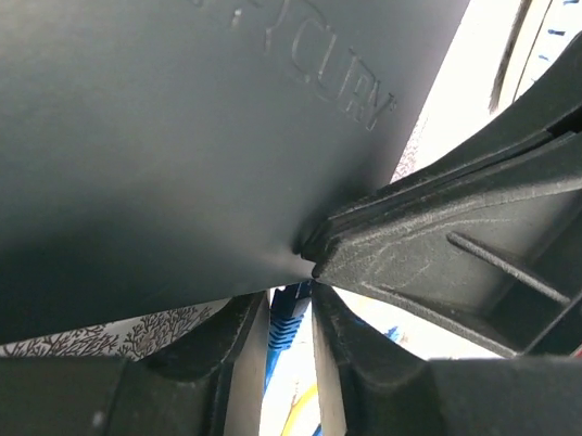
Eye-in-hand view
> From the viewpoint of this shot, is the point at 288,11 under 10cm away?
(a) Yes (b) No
a
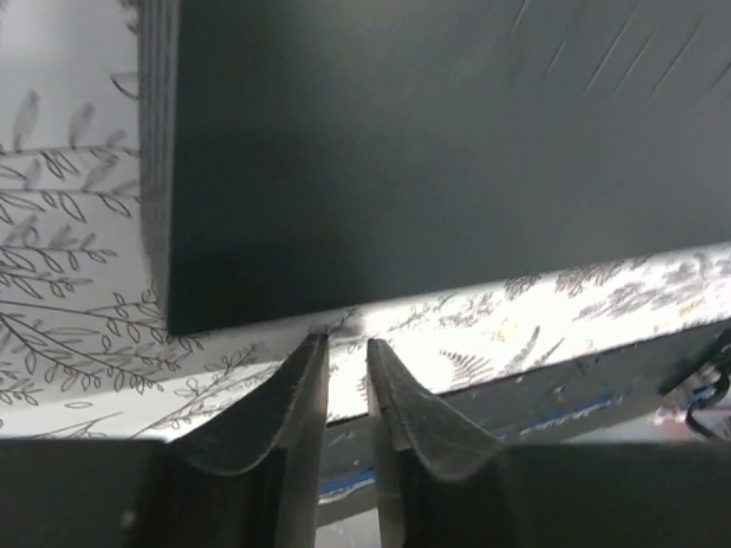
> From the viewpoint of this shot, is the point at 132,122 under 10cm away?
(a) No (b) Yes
b
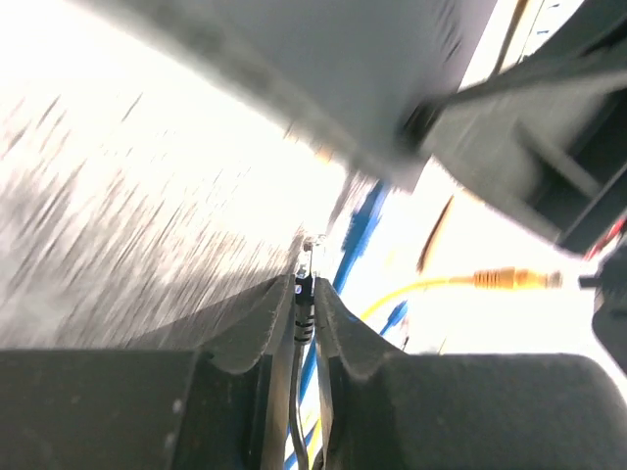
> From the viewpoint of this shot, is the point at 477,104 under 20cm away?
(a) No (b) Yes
b
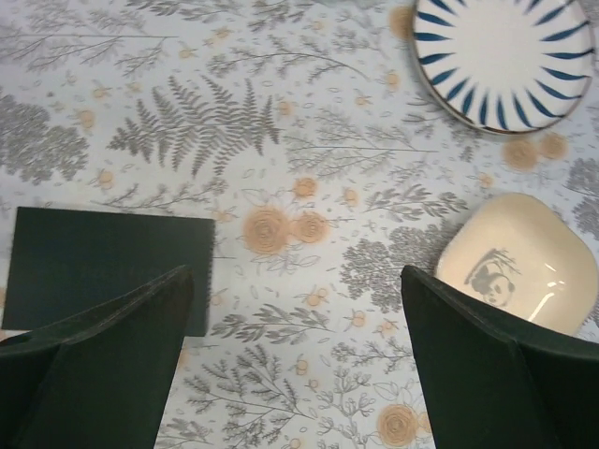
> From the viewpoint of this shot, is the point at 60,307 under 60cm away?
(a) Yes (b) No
a
